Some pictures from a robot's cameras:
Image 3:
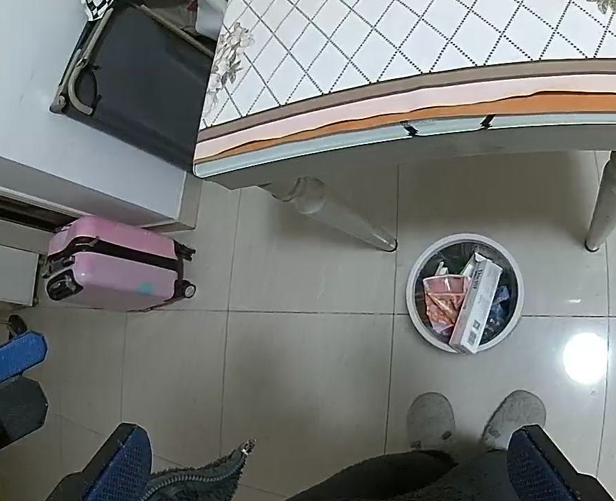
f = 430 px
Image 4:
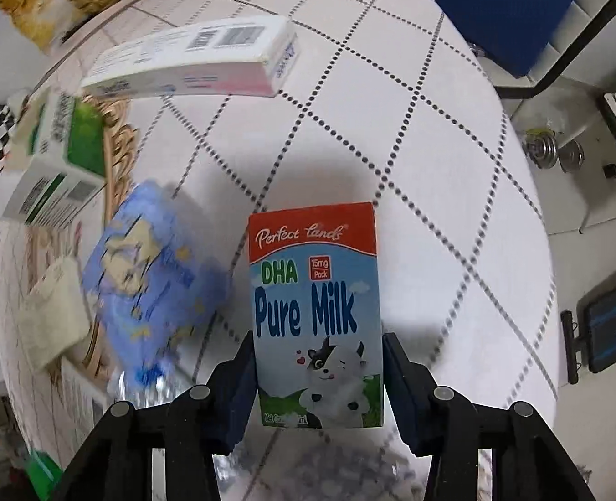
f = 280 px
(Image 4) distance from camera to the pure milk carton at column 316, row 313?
9.2 centimetres.
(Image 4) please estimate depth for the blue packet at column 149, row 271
12.3 centimetres.
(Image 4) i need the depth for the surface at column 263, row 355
9.4 centimetres.
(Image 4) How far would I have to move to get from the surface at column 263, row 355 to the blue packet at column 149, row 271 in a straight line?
7.3 centimetres.
